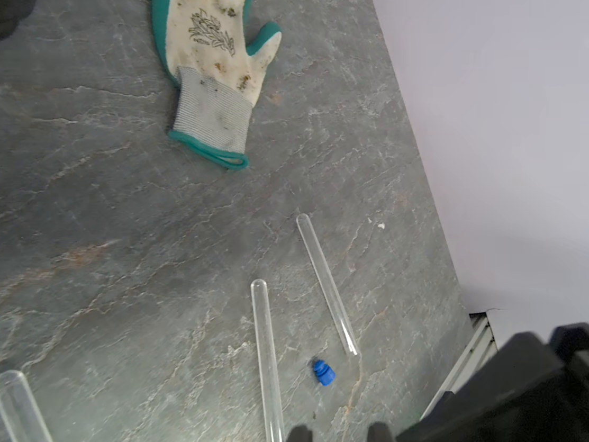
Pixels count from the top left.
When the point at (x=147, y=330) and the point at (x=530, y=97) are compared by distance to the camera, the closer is the point at (x=147, y=330).
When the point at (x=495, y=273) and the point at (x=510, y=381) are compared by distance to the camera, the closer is the point at (x=510, y=381).
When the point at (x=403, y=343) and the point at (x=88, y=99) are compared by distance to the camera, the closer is the point at (x=88, y=99).
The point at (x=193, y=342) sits 27 cm from the camera.
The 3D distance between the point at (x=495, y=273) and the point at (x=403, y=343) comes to 28 cm.
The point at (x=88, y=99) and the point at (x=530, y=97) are 57 cm apart.
